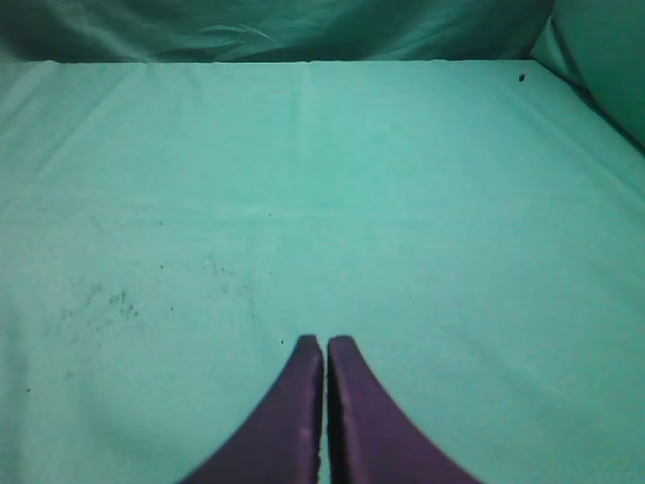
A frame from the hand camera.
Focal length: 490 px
Range to the spot at (56, 399)? -> 26.9 cm
Range to the spot at (385, 396)? -> 8.7 cm
If I'm looking through this camera, how far away is the spot at (463, 289)? -> 32.6 cm
What is the distance between the camera and the spot at (164, 375)? -> 28.0 cm
How far back from the lens is the spot at (239, 303)? -> 32.3 cm
How much distance separates the camera from the spot at (393, 95)? -> 57.2 cm
In three-dimensional space, how far apart are the spot at (56, 399) and the spot at (393, 95)? -> 44.8 cm
Determine the distance from the spot at (385, 396) to the spot at (464, 221). -> 31.4 cm
